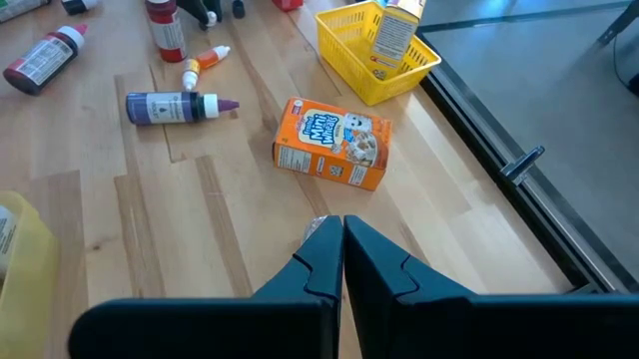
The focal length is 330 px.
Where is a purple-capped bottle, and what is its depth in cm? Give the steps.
Location: (154, 108)
Edge pixels: (127, 109), (238, 106)
Size in the image = √((238 − 127)² + (109 − 106)²) = 111 px
Physical size ≈ 11.8 cm
Depth = focal length × physical size / size in the image = 330 × 11.8 / 111 = 35.1 cm
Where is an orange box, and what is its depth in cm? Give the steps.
Location: (331, 145)
Edge pixels: (279, 129), (387, 156)
Size in the image = √((387 − 279)² + (156 − 129)²) = 111 px
Physical size ≈ 11.9 cm
Depth = focal length × physical size / size in the image = 330 × 11.9 / 111 = 35.4 cm
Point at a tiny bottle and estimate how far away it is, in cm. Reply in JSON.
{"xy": [41, 64], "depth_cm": 36.5}
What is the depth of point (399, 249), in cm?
7.9
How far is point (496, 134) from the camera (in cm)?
171.9
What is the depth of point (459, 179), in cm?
39.9
